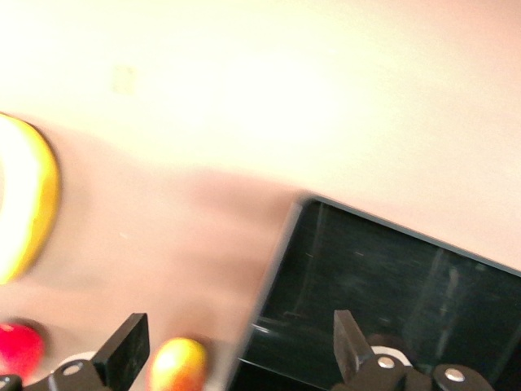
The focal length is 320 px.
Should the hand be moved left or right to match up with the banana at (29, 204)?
Left.
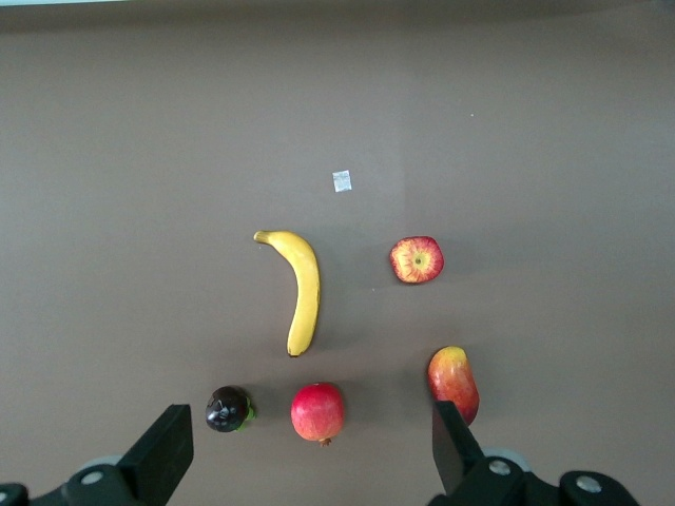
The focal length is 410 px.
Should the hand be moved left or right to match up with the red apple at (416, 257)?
Right.
